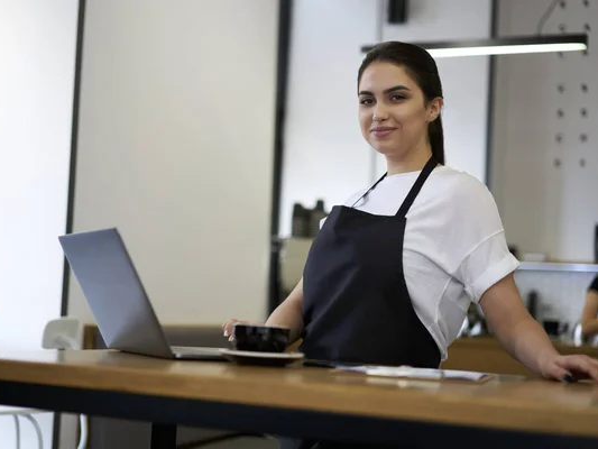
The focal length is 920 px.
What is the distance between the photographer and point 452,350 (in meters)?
4.30

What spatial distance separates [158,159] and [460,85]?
2.74m

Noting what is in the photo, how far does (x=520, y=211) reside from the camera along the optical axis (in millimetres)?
7267

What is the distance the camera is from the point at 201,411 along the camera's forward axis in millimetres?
1135

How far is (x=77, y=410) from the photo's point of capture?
1.24 meters

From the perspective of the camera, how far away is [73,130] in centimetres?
414

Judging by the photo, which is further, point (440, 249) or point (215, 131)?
point (215, 131)

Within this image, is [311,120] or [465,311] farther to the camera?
[311,120]

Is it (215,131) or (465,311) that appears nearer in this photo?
(465,311)

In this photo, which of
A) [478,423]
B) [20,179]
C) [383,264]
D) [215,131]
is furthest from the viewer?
[215,131]

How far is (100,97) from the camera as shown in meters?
4.32

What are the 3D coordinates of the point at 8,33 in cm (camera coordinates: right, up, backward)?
(-130, 85, -410)

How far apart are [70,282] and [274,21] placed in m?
2.96

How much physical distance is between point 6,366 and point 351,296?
26.4 inches

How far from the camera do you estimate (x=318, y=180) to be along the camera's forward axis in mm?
6643

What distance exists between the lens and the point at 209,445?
13.7ft

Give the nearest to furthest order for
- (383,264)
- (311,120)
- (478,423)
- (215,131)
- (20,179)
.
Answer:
1. (478,423)
2. (383,264)
3. (20,179)
4. (215,131)
5. (311,120)

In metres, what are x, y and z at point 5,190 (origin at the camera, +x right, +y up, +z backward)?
(-1.31, 0.15, -4.08)

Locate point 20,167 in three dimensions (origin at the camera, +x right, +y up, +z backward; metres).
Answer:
(-1.25, 0.25, -4.10)

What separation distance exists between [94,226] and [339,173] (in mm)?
2703

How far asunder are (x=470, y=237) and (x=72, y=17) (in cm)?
294

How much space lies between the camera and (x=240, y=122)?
5.76 meters

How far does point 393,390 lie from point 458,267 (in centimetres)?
74
